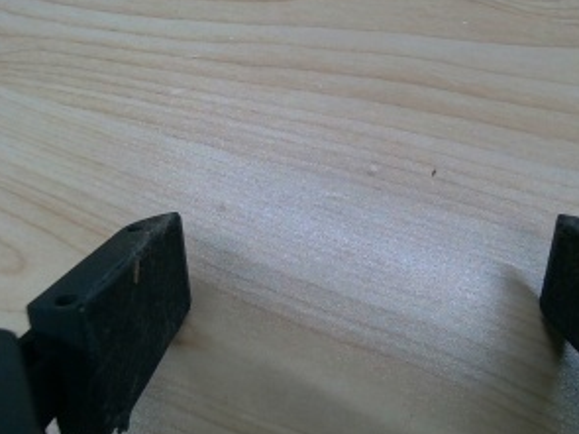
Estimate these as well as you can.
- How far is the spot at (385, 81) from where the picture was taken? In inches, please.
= 5.1
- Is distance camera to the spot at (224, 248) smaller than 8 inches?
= Yes.
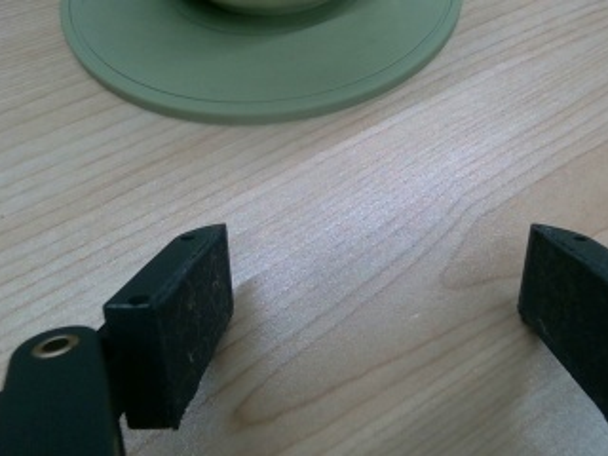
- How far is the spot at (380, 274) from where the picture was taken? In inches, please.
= 4.2
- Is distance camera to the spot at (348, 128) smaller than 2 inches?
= No.
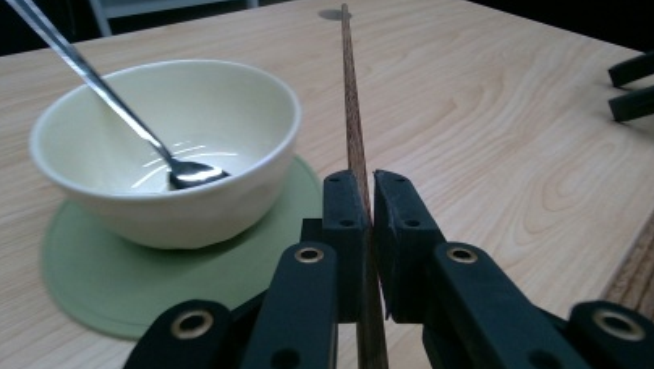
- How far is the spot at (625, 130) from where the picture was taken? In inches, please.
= 12.6
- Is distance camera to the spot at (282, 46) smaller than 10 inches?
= No.
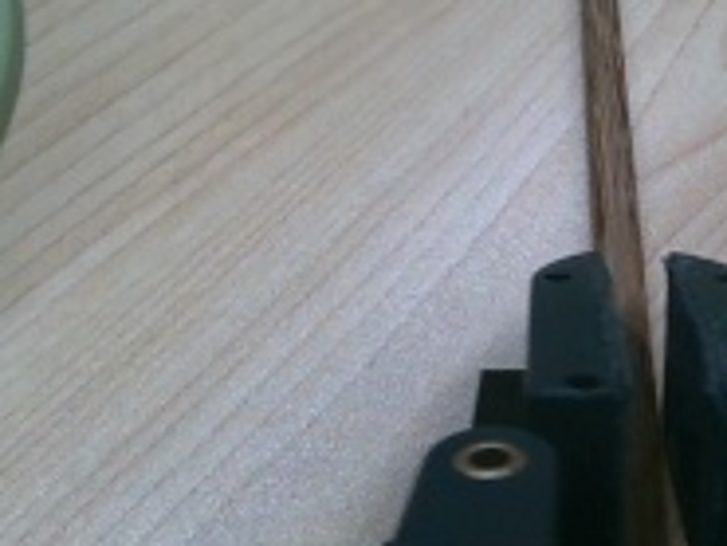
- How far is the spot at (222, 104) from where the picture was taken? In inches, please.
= 5.7
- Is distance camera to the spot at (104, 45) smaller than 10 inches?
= Yes.
